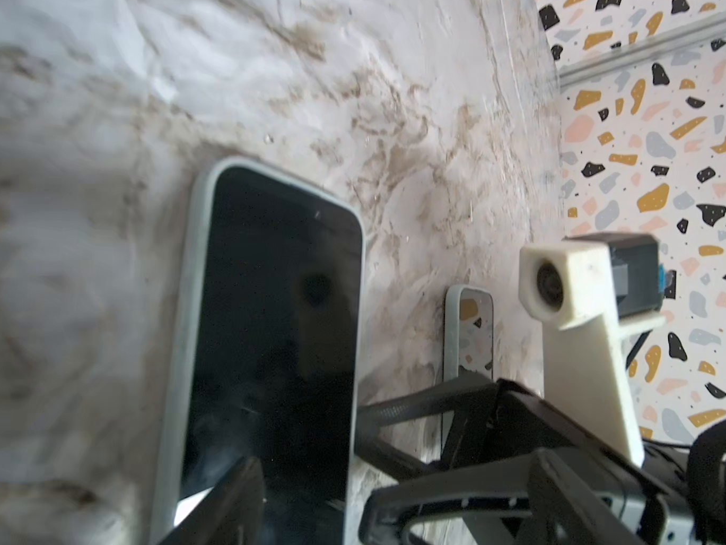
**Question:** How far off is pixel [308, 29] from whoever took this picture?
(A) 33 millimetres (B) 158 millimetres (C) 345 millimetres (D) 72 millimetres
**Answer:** (B) 158 millimetres

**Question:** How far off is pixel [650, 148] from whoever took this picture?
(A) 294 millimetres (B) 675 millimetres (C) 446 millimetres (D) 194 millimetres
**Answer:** (B) 675 millimetres

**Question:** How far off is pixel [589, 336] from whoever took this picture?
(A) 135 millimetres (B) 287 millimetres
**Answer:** (A) 135 millimetres

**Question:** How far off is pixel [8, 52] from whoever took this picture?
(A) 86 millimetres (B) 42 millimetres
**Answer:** (A) 86 millimetres

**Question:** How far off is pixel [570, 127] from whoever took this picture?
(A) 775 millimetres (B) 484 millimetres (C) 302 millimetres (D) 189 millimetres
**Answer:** (A) 775 millimetres

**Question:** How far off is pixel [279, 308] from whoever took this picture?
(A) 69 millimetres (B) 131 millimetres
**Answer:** (B) 131 millimetres

